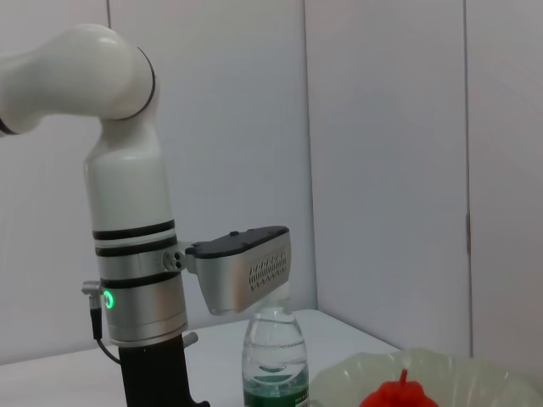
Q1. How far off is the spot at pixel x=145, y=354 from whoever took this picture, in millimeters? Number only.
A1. 380

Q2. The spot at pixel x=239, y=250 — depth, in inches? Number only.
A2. 14.0

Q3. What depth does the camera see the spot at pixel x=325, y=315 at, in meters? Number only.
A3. 0.945

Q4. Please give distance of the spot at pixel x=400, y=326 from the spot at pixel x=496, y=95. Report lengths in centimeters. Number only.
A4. 36.1

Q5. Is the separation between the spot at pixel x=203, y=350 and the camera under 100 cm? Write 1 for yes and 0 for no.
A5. 1

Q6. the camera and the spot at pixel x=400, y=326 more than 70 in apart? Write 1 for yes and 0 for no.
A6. 0

